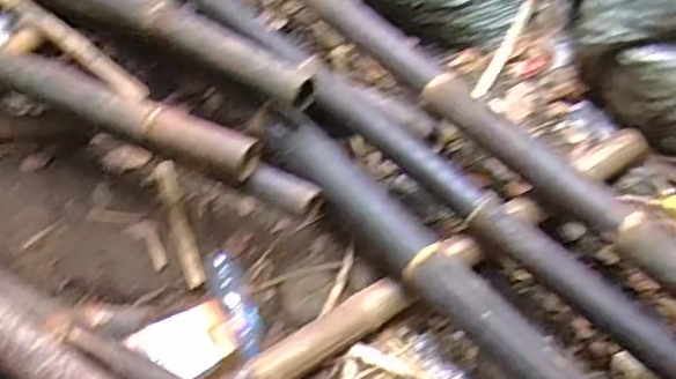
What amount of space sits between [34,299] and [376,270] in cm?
64.1

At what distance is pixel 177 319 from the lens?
1314mm

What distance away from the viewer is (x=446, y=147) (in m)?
1.507

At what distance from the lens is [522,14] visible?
1.567m

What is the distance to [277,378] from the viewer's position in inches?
48.28

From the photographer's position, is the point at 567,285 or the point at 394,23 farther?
the point at 394,23

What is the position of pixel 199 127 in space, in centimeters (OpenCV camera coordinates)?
(-26.1, -11.7, 125.9)

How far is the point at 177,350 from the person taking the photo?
1.225 metres

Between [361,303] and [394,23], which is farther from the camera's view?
[394,23]

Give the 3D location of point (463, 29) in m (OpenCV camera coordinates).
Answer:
(0.301, -0.384, 1.596)

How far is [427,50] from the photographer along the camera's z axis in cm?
163.0

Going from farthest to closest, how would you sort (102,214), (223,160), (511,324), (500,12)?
(500,12) > (102,214) > (223,160) > (511,324)

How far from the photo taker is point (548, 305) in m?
1.339

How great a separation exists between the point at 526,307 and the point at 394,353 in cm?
30.3

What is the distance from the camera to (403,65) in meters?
1.521

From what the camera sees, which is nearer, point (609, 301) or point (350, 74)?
point (609, 301)

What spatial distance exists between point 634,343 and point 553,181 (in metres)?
0.336

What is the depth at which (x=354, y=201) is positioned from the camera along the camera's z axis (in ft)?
4.519

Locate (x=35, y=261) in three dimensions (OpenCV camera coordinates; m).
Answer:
(-0.631, 0.151, 1.390)

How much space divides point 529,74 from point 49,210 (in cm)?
114.6

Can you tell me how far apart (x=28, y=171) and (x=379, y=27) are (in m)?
0.878

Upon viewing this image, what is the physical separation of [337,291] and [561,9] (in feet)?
2.689

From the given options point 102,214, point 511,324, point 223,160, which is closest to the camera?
point 511,324
